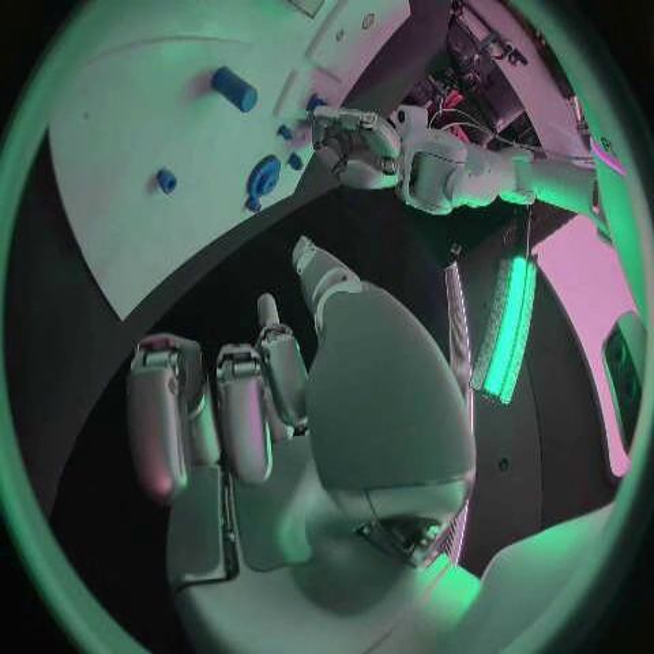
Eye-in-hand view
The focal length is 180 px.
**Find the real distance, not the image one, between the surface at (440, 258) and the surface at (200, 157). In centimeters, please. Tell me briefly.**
It comes to 309.2 cm.

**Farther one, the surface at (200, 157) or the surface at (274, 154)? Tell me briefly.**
It would be the surface at (274, 154).

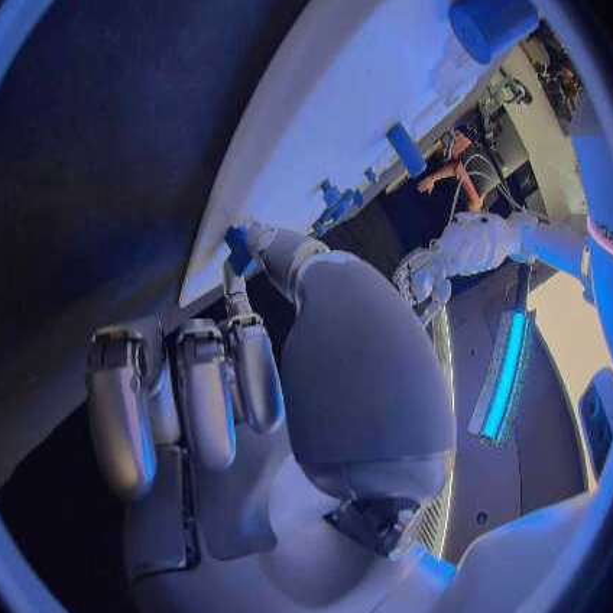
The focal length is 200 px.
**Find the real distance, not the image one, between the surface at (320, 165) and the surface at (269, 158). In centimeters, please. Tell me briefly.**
It comes to 4.8 cm.

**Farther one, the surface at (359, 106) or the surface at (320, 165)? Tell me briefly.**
It would be the surface at (320, 165).

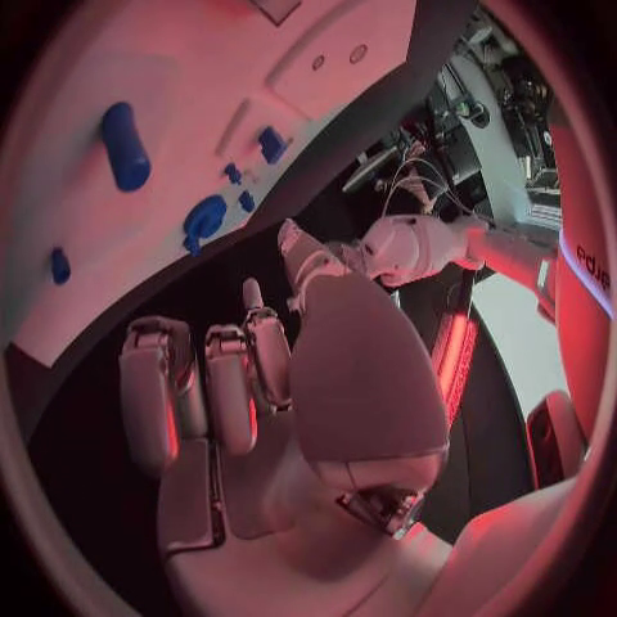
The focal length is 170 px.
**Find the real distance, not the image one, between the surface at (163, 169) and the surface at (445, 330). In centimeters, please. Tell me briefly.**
It comes to 68.9 cm.

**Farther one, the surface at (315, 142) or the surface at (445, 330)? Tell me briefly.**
It would be the surface at (445, 330).

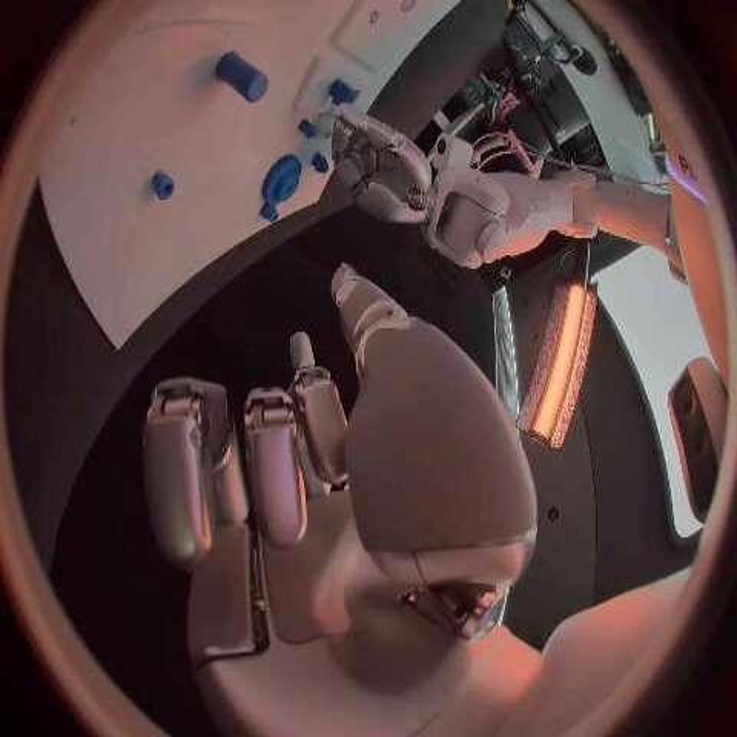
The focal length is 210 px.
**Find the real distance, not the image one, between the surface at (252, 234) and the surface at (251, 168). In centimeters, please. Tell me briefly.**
It comes to 10.9 cm.

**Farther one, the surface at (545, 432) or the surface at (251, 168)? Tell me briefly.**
It would be the surface at (545, 432).

